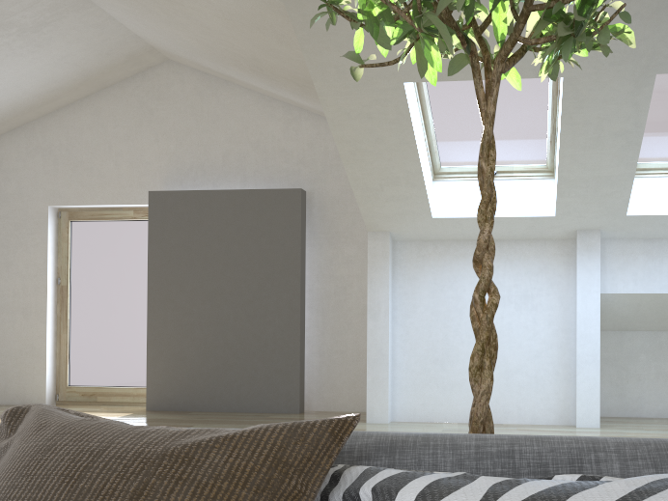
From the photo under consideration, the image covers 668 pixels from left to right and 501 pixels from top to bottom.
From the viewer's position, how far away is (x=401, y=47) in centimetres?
549

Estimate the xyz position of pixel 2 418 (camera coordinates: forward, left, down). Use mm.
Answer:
(1285, 483, 247)

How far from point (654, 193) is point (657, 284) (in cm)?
84

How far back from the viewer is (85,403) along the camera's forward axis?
375 inches

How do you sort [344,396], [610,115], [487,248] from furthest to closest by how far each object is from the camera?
[344,396], [610,115], [487,248]

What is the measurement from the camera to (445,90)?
21.2ft

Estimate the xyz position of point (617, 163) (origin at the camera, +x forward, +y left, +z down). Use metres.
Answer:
(6.37, -2.13, -0.66)

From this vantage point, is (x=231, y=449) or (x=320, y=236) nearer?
(x=231, y=449)

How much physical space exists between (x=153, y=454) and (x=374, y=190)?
20.1 ft

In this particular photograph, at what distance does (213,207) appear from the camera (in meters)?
8.85

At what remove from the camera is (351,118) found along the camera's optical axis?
20.4 ft

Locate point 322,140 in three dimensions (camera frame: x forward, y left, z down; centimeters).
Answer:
(899, 11, -113)

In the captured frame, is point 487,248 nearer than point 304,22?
Yes

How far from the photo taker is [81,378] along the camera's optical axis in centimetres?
958

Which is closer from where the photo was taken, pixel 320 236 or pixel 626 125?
pixel 626 125

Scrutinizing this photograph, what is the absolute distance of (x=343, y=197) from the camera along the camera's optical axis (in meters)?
8.89

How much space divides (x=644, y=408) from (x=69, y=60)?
653 cm

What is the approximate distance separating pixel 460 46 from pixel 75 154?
8636mm

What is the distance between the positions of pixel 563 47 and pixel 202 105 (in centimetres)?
807

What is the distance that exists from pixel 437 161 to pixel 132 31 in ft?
11.0

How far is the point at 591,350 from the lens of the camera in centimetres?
721

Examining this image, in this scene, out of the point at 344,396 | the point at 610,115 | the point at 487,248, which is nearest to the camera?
the point at 487,248

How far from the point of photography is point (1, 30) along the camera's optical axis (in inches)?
309
